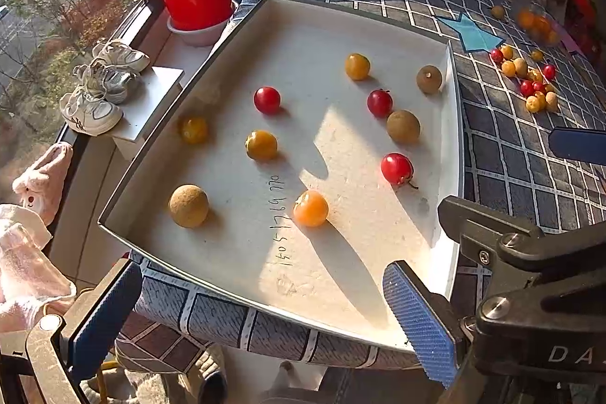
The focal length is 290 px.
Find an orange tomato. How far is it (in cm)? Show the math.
Pixel: (311, 208)
Endpoints: (297, 224), (324, 197)
Span in the image = √((324 - 297)² + (224 - 197)²) = 38 px
Real span ≈ 2.3 cm
Distance = focal length · real span / span in the image = 290 · 2.3 / 38 = 17.6 cm
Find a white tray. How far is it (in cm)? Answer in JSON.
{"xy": [452, 119], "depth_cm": 19.5}
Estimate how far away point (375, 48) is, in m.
0.273
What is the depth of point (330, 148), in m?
0.211
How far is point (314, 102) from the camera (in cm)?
23.6
